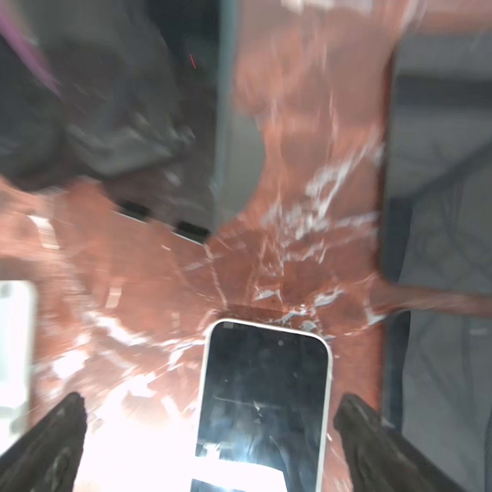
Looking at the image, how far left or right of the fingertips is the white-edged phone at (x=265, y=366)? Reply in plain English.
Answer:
The off-center distance of the white-edged phone at (x=265, y=366) from the gripper centerline is 3.6 cm right.
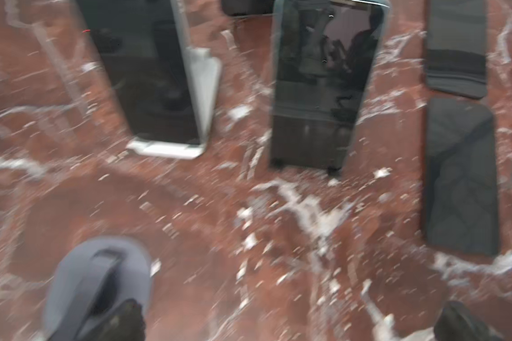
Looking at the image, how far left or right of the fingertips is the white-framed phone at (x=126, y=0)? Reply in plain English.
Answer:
The off-center distance of the white-framed phone at (x=126, y=0) from the gripper centerline is 9.8 cm left.
